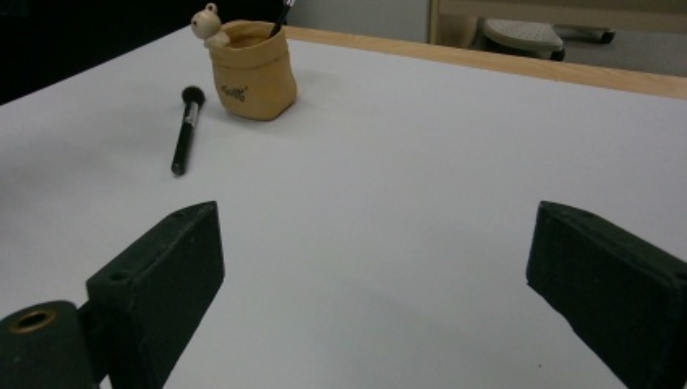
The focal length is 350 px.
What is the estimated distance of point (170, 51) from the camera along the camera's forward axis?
556mm

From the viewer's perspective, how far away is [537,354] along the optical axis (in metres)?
0.17

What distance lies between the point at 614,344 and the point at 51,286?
305 millimetres

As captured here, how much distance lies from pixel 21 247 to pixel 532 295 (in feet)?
1.18

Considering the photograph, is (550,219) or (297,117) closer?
(550,219)

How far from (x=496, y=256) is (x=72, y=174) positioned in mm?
377

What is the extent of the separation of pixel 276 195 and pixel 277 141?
76mm

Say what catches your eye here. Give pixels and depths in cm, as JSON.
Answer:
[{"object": "cup", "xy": [251, 73], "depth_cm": 33.1}]

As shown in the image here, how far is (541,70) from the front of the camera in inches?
16.66

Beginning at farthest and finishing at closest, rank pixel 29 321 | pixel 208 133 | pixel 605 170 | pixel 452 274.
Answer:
pixel 208 133 > pixel 605 170 > pixel 452 274 > pixel 29 321

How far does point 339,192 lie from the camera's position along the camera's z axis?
10.89 inches

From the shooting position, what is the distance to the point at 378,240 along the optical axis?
23.8 cm

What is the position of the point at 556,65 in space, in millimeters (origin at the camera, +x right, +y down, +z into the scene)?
(262, -158, 429)

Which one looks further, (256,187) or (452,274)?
(256,187)

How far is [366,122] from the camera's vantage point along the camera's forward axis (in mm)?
345

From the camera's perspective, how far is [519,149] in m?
0.29

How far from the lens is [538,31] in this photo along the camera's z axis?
164.7 cm

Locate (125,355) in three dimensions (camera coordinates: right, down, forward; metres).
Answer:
(-0.038, 0.028, 0.061)
